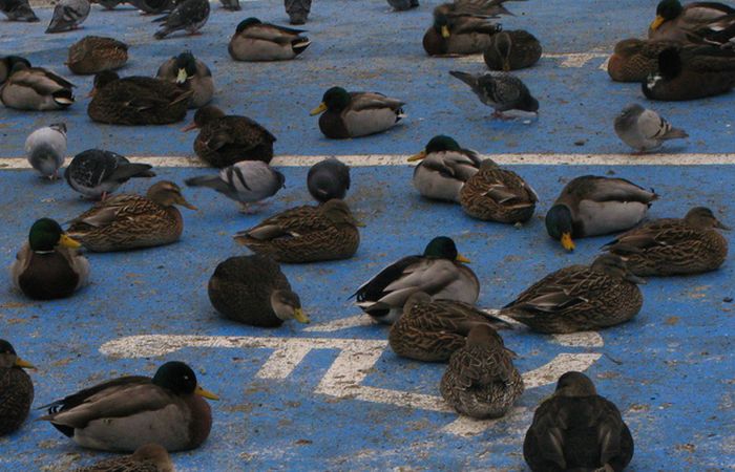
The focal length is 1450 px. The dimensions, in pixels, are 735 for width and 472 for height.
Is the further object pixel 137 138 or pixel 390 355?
pixel 137 138

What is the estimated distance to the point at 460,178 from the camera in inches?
433

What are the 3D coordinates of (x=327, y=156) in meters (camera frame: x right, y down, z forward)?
(-0.35, -0.69, 12.54)

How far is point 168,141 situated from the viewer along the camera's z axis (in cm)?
1333

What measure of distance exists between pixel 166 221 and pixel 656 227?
351 centimetres

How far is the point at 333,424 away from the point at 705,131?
6.18 meters

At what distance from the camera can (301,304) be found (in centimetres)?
924

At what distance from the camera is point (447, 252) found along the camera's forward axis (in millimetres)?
9023

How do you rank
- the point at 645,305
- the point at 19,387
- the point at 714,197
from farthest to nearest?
the point at 714,197 > the point at 645,305 > the point at 19,387

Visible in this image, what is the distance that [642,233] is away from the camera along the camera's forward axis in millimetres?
9336

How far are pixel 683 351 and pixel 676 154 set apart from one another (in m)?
4.08

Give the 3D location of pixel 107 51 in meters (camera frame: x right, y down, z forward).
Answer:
(-2.86, -2.03, 15.98)

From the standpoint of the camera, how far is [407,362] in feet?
26.9

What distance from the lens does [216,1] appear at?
20531 mm

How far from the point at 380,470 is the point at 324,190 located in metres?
4.29

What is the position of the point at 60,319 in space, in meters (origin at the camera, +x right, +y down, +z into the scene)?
(-1.95, 0.53, 9.19)

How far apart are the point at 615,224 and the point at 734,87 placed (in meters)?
4.24

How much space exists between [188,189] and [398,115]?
7.59 ft

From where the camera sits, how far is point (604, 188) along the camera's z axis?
33.1 ft

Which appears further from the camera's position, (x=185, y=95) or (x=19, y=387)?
(x=185, y=95)

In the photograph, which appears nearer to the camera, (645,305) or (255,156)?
(645,305)

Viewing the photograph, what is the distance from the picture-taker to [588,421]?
253 inches

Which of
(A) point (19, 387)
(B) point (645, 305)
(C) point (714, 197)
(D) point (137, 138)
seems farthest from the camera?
(D) point (137, 138)
